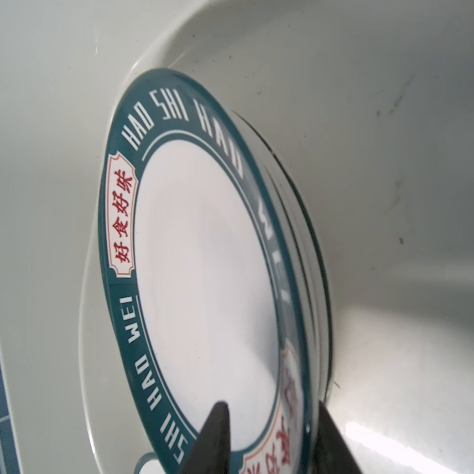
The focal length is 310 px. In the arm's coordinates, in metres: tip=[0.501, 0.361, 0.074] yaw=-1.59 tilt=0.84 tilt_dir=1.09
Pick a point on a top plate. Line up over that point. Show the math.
Top plate: at (206, 263)
Where the gripper would land: (338, 359)
Gap right in the image ~ -0.057 m
Gap up in the image ~ 0.033 m
Image right, in the arm's axes = (cos(yaw), sin(yaw)) = (cos(-1.59), sin(-1.59)) = (-0.019, -1.000)
Image up, in the arm's axes = (-sin(yaw), cos(yaw)) = (1.000, -0.019)
Move = gap right * image right + gap up * image up = -0.057 * (-0.019, -1.000) + 0.033 * (1.000, -0.019) = (0.034, 0.056) m
Goal = tip + move = (0.501, 0.361) + (0.034, 0.056) = (0.535, 0.417) m
Distance to move = sqrt(0.034**2 + 0.056**2) = 0.066 m
Lined up already (within 0.02 m)? 0.066 >= 0.02, so no
